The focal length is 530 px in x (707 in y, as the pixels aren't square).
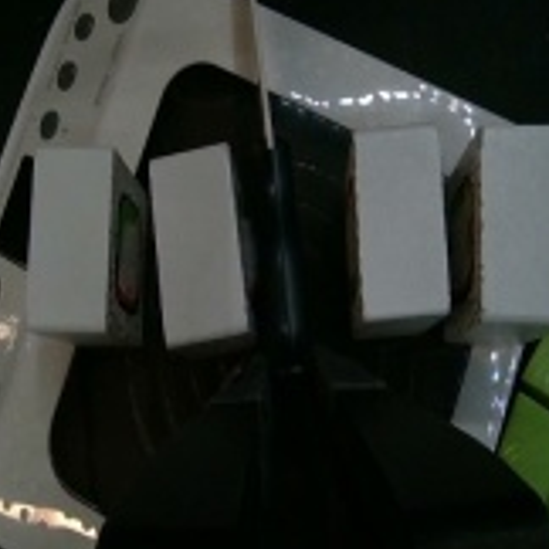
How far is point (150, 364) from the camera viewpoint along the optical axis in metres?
0.17

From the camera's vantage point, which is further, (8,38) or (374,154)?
(8,38)

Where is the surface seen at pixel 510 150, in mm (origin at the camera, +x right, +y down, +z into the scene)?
(60, -23, 137)

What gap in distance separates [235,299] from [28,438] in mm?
85

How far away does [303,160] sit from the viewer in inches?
6.94

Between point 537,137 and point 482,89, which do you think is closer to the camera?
point 537,137

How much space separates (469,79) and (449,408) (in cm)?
8.8

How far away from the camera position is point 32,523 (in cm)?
16.5

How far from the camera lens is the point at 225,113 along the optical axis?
7.29 inches

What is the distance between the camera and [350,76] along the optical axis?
179 mm

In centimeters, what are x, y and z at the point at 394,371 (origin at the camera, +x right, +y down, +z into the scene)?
(3.7, 2.3, 16.5)

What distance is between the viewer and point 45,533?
0.16m

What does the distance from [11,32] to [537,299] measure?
20.2cm

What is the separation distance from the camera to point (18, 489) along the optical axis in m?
0.17

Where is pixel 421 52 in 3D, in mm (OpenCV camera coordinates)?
(52, -59, 193)

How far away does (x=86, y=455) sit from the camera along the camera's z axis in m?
0.17

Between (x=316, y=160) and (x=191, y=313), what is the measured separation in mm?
63

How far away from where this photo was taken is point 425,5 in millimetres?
196

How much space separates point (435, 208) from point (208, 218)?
0.06 m
